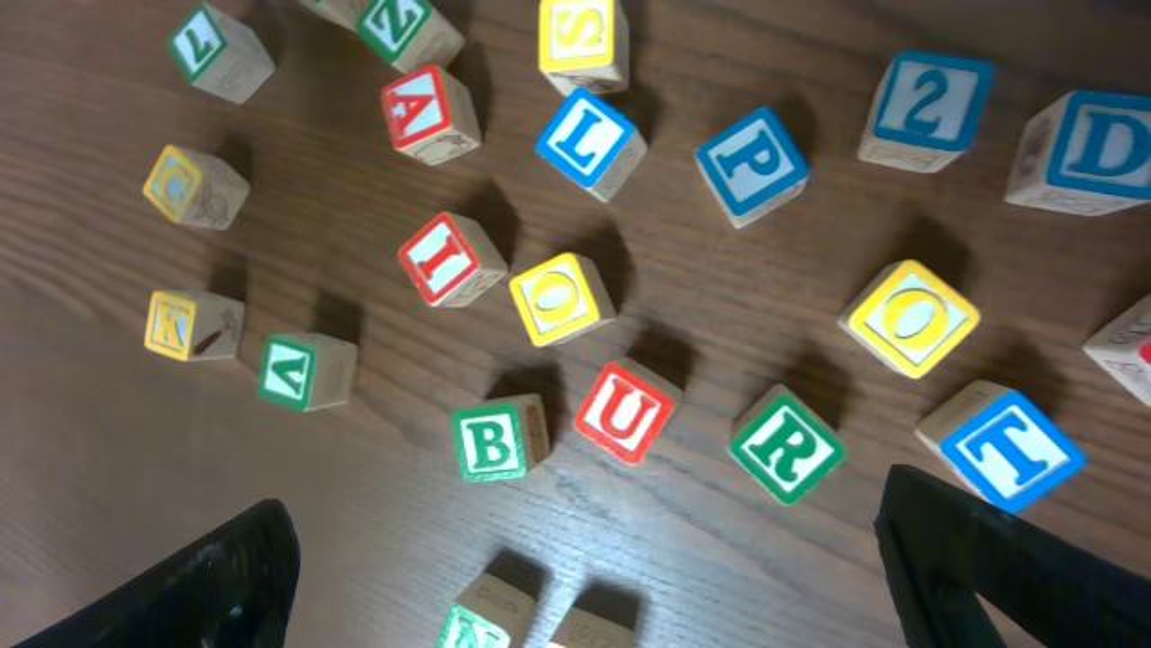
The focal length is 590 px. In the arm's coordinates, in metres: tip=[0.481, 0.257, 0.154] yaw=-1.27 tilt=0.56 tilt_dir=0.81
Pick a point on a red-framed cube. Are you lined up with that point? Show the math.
Red-framed cube: at (633, 398)
Spot straight below the gripper: (680, 423)
Error right in the picture ≈ -0.014 m
Error up in the picture ≈ 0.012 m
Picture right, in the arm's axes = (cos(yaw), sin(yaw)) = (cos(-1.27), sin(-1.27)) = (0.296, -0.955)
Picture up, in the arm's axes = (-sin(yaw), cos(yaw)) = (0.955, 0.296)
Move = error right × picture right + error up × picture up = -0.014 × (0.296, -0.955) + 0.012 × (0.955, 0.296) = (0.007, 0.017) m
Goal = tip + move = (0.481, 0.257) + (0.007, 0.017) = (0.488, 0.274) m
Distance to move = √(0.007² + 0.017²) = 0.018 m
Lined up (within 0.02 m)? 0.018 < 0.02, so yes
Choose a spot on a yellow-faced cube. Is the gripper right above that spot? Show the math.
Yellow-faced cube: at (909, 317)
Spot straight below the gripper: (680, 423)
Error right in the picture ≈ 0.079 m
Error up in the picture ≈ 0.042 m
Picture right, in the arm's axes = (cos(yaw), sin(yaw)) = (cos(-1.27), sin(-1.27)) = (0.296, -0.955)
Picture up, in the arm's axes = (-sin(yaw), cos(yaw)) = (0.955, 0.296)
Move = error right × picture right + error up × picture up = 0.079 × (0.296, -0.955) + 0.042 × (0.955, 0.296) = (0.063, -0.063) m
Goal = tip + move = (0.481, 0.257) + (0.063, -0.063) = (0.544, 0.194) m
Distance to move = √(0.063² + (-0.063)²) = 0.089 m
Lined up (within 0.02 m)? 0.089 ≥ 0.02, so no
